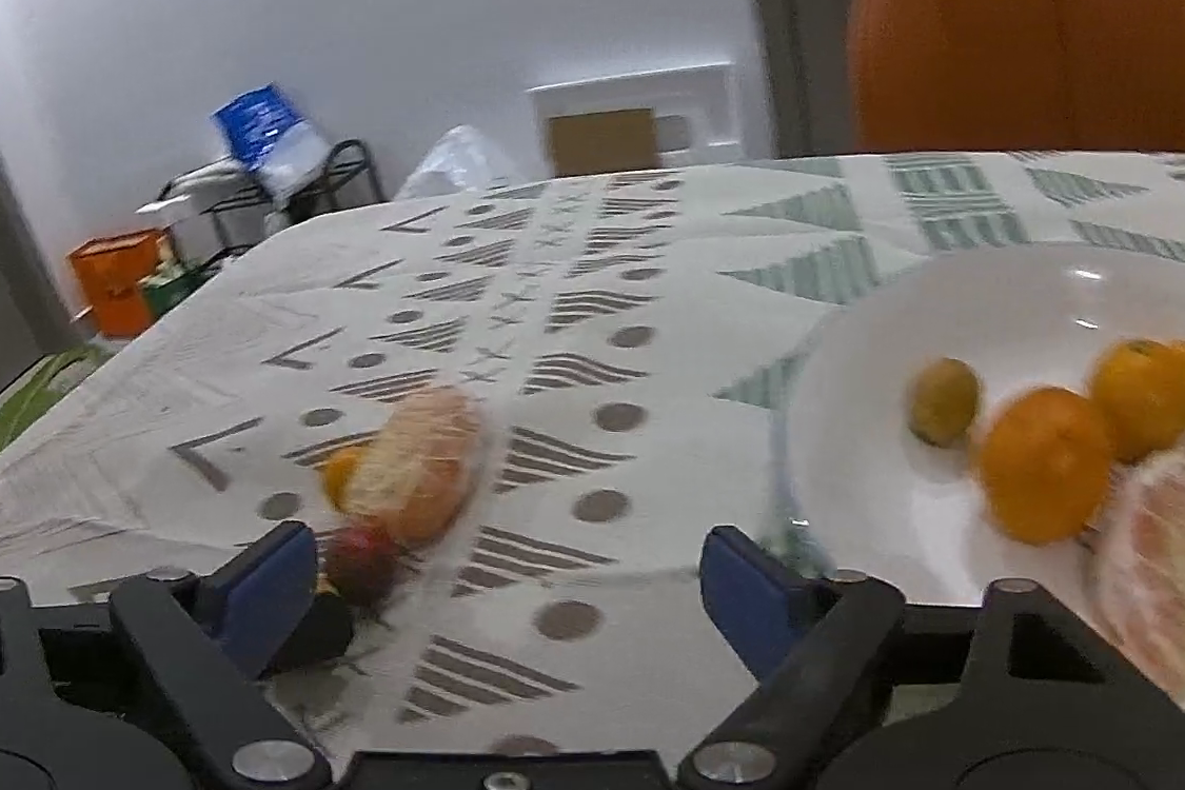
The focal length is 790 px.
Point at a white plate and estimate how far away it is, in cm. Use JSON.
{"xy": [884, 505], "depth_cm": 20.0}
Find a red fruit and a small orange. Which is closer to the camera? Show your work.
Red fruit: pixel (363, 556), depth ≈ 22.9 cm
Small orange: pixel (1042, 461), depth ≈ 16.9 cm
Depths: 16.9 < 22.9
Answer: small orange
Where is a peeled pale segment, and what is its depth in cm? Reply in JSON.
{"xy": [1159, 561], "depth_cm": 13.6}
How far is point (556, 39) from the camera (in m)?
1.647
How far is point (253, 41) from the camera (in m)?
1.885
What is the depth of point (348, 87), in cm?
187.5
